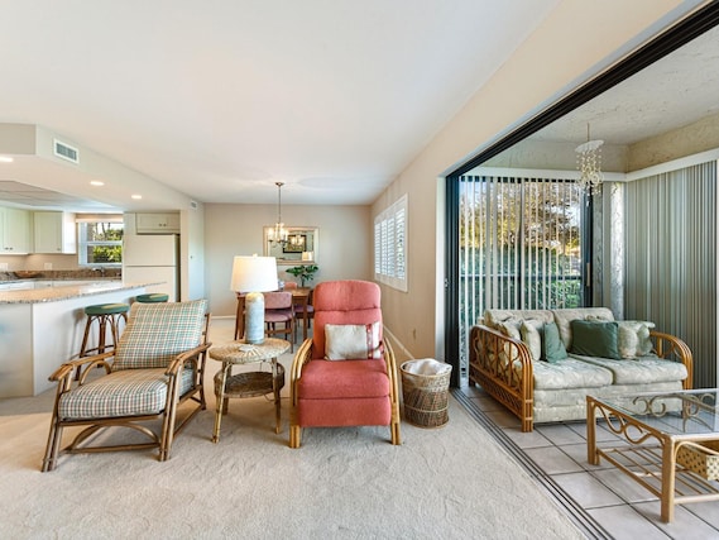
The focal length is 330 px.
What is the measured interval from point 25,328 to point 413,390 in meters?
3.63

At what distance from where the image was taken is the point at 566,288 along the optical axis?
3.66 m

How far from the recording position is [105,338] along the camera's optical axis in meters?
4.21

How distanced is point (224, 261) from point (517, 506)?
6.56 m

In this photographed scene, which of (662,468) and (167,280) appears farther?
(167,280)

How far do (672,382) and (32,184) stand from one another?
691 centimetres

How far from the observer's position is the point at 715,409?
190cm

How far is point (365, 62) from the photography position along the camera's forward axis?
2074mm

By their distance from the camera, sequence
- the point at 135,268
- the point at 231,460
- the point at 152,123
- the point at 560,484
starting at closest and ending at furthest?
the point at 560,484
the point at 231,460
the point at 152,123
the point at 135,268

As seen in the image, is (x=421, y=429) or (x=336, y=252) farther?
(x=336, y=252)

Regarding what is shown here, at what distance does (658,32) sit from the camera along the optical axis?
1202 mm

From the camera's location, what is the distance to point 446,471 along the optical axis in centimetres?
199

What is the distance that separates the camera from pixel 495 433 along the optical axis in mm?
2413

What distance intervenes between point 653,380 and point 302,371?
269 cm

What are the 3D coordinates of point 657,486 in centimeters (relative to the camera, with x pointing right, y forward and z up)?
(163, 175, -118)

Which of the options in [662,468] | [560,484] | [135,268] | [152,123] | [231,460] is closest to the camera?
[662,468]

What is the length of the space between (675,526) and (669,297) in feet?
8.54

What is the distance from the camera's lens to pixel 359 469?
80.0 inches

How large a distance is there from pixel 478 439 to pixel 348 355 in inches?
44.6

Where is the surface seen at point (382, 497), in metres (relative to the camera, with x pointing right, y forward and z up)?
(0.13, 1.78, -1.22)

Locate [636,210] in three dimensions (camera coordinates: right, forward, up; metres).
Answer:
(3.15, 3.65, 0.67)

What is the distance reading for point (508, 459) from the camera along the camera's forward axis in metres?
2.08

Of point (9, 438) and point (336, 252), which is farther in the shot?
point (336, 252)
